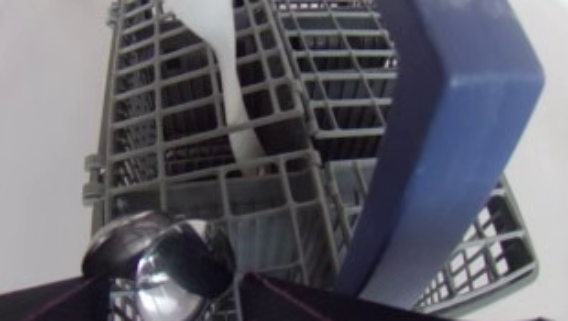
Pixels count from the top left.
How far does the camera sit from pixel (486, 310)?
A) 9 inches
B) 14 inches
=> A
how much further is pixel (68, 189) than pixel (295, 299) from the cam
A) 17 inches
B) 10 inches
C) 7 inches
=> C
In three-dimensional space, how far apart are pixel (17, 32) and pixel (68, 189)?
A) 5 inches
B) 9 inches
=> B
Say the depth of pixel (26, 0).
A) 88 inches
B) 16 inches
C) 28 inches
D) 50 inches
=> B
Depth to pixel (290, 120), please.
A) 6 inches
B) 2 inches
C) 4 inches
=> A
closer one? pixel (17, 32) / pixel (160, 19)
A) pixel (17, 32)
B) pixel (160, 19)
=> B
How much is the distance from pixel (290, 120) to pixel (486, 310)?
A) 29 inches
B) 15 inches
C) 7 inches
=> C
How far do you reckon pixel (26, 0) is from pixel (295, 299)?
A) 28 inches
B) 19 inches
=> B
